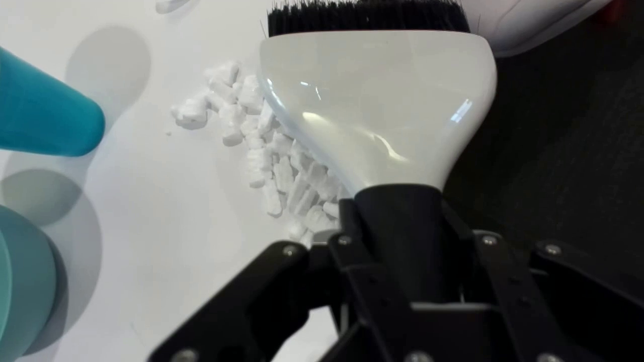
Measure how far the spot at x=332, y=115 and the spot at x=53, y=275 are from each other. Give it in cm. 32.2 cm.
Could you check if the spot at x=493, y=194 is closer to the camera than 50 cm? No.
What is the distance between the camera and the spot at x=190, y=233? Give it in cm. 33.6 cm.
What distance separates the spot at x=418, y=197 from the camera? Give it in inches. 5.6 in.
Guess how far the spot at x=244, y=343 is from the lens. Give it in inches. 3.3 in.
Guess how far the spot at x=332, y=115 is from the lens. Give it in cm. 16.1 cm.
